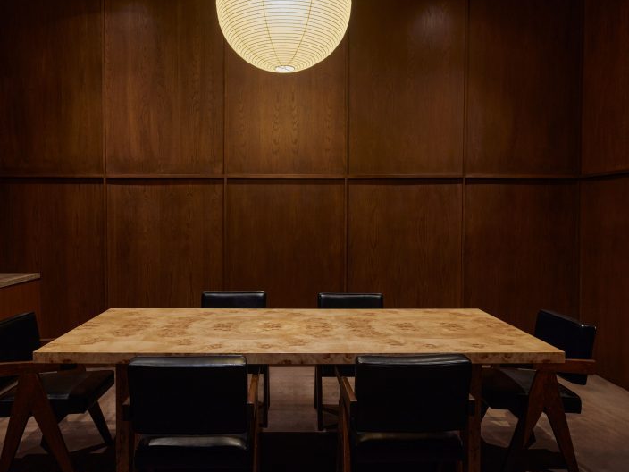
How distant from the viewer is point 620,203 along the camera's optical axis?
3.92m

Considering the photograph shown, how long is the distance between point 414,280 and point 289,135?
5.52 feet

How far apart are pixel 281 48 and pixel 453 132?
2.53 m

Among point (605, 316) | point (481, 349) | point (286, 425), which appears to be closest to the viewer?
point (481, 349)

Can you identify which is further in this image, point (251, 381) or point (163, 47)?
point (163, 47)

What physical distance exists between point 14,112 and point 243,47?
292cm

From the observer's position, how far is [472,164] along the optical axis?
4.34 metres

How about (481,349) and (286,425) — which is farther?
(286,425)

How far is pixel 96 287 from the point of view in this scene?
13.8ft

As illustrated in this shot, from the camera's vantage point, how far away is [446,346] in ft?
7.07

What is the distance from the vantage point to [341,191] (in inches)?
169

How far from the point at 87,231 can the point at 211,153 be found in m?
1.29

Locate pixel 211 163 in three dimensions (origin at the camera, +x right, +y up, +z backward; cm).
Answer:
(-91, 64, -421)

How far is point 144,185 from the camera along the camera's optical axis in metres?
4.20

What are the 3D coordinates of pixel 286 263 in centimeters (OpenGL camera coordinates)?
(-25, -24, -429)

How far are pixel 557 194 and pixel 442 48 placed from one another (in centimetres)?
164

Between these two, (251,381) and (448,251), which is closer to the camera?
(251,381)

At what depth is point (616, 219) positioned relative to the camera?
396cm

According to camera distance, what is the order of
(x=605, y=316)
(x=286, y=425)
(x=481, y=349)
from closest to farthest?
(x=481, y=349), (x=286, y=425), (x=605, y=316)

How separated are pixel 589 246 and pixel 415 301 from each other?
155cm

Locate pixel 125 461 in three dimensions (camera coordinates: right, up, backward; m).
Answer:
(-0.82, -0.98, -2.09)

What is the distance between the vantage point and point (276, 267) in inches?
169

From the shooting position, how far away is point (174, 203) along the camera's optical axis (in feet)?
13.8
